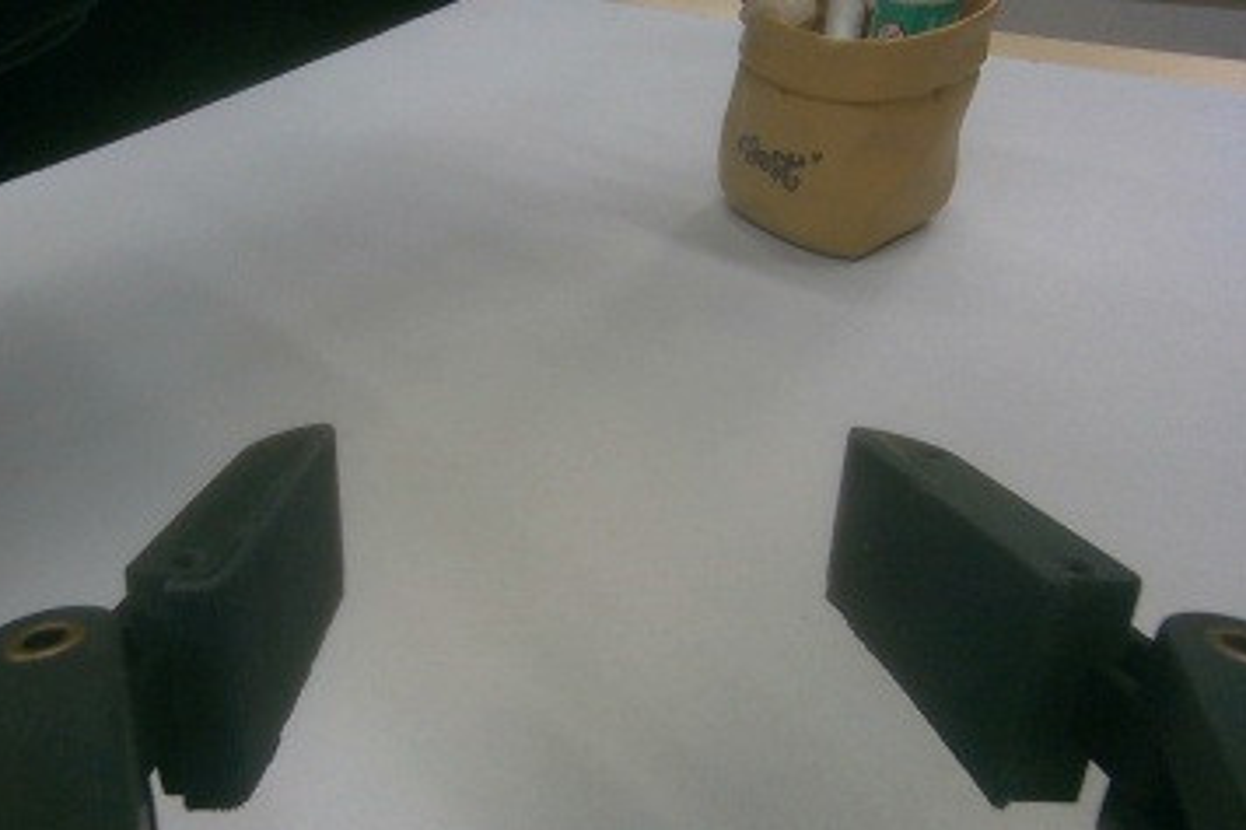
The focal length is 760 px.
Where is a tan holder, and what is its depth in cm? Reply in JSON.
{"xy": [848, 148], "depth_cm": 24.8}
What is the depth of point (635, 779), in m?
0.156
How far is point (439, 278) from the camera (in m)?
0.305
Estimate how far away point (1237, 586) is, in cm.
16.9
